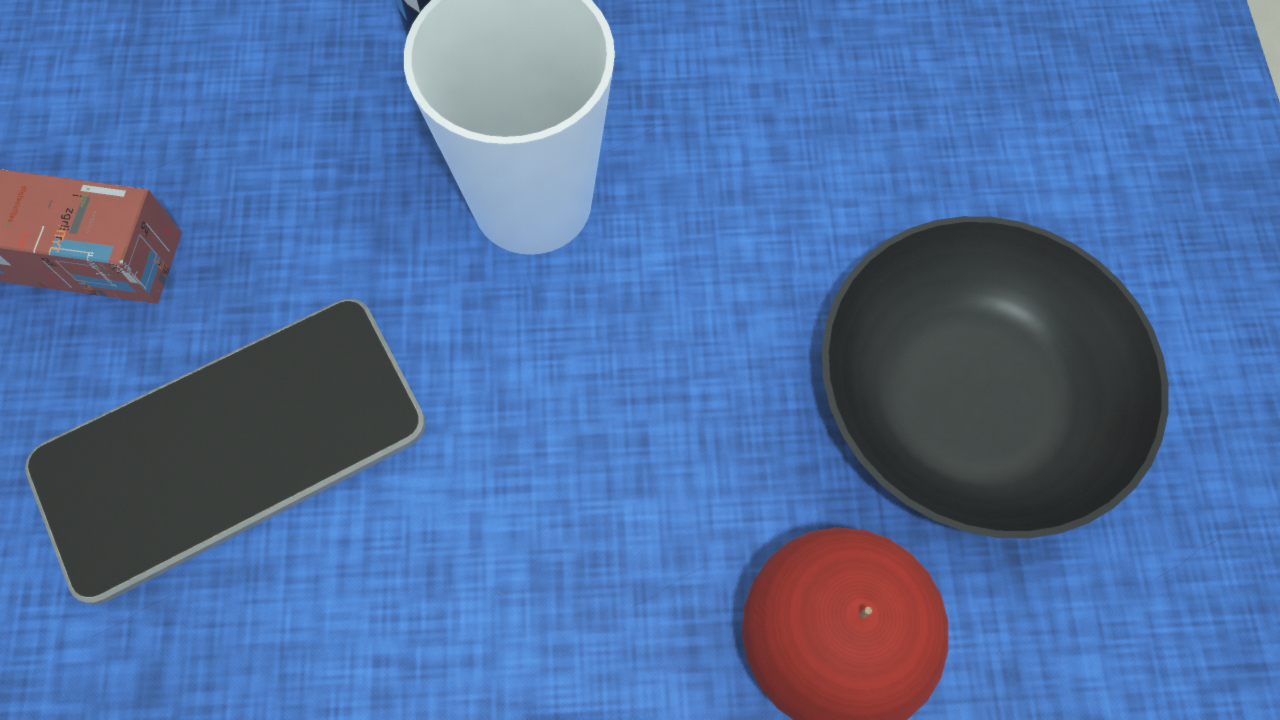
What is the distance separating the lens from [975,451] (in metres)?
0.490

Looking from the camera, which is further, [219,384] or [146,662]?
[219,384]

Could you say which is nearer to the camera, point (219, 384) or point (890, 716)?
point (890, 716)

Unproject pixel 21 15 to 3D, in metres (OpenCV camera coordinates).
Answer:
(-0.322, -0.179, 0.577)

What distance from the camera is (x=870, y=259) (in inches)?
19.36

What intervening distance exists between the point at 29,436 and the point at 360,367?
0.149 meters

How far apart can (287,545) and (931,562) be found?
10.88 inches

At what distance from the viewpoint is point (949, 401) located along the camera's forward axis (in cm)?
49.9

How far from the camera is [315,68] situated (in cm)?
56.6

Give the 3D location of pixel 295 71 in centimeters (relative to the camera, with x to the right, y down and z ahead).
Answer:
(-17.6, -14.7, 56.6)

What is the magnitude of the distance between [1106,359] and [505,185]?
0.276 meters

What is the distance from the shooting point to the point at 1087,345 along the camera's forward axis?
50.0cm

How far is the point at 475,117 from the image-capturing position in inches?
19.92

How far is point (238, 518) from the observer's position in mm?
471

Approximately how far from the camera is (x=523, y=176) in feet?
1.462

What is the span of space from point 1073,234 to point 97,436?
1.507 ft

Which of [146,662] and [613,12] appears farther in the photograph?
[613,12]
